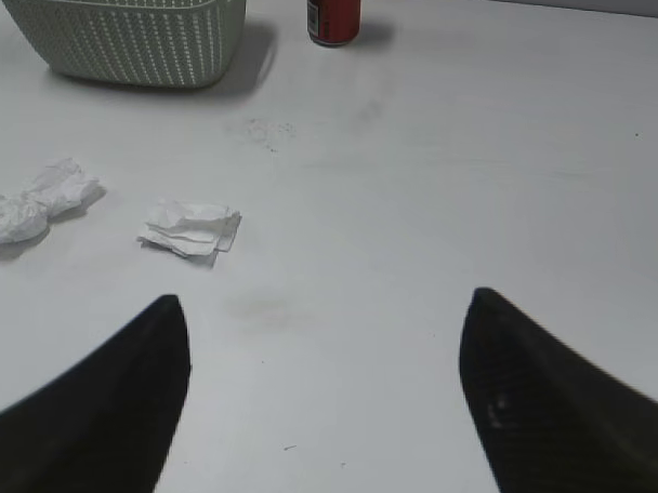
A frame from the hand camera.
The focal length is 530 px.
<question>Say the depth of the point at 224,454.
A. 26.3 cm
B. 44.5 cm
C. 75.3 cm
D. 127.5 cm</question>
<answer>A</answer>
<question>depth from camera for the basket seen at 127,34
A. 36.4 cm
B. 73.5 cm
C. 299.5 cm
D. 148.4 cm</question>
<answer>A</answer>
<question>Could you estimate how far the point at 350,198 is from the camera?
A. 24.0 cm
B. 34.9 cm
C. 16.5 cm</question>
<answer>B</answer>
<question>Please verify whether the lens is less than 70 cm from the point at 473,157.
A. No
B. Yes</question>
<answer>B</answer>
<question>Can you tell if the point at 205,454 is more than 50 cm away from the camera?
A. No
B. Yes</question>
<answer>A</answer>
